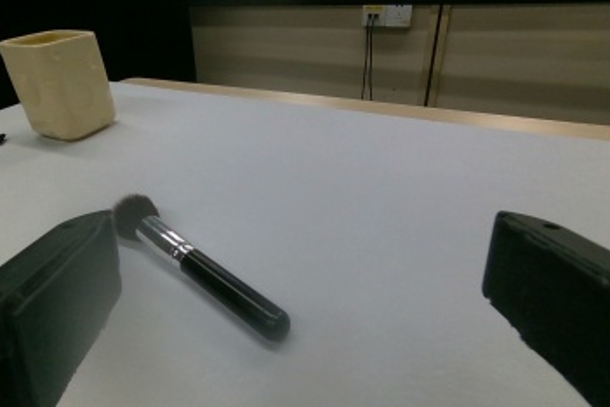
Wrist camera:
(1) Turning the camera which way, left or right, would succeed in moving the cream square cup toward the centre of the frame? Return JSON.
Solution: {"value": "left"}
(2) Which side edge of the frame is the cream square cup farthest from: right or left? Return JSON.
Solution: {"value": "right"}
